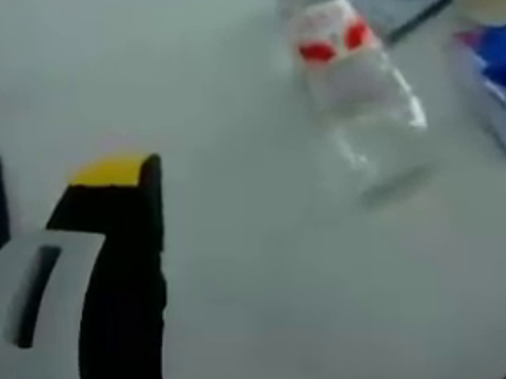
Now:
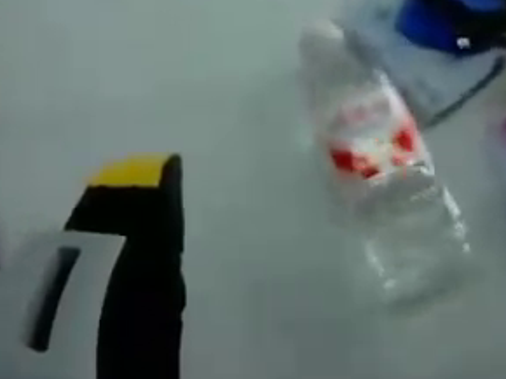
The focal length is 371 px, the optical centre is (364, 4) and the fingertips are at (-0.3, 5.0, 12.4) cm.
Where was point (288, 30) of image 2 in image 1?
out of view
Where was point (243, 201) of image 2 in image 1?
[230, 119]
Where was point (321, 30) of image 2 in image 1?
out of view
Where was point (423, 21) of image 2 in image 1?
out of view
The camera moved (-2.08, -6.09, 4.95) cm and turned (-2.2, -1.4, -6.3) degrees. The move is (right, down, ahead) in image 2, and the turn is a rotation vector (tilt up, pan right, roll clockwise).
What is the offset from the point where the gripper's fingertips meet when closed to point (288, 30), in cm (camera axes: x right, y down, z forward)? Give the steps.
Same point in image 1: out of view, so can't triangulate
Estimated depth ≈ 29.2 cm
Right of the camera = (x - centre x) * depth / focal length = (288 - 364) * 29.2 / 371 = -6.0 cm
Down from the camera = (y - centre y) * depth / focal length = (30 - 4) * 29.2 / 371 = 2.0 cm
Offset = (right, down, depth) - fingertips = (-6.0, 2.0, 29.2) - (-0.3, 5.0, 12.4) = (-5.7, -3.0, 16.8) cm
Between the fingers? no
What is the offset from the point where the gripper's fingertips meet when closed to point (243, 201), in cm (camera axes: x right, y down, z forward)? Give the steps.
Same point in image 1: (230, 119)
Lens distortion: too large to triangulate
Estimated depth ≈ 19.1 cm
Right of the camera ≈ -7.3 cm
Down from the camera ≈ 11.8 cm
Offset = (right, down, depth) - fingertips = (-7.3, 11.8, 19.1) - (-0.3, 5.0, 12.4) = (-7.0, 6.8, 6.7) cm
Between the fingers? no
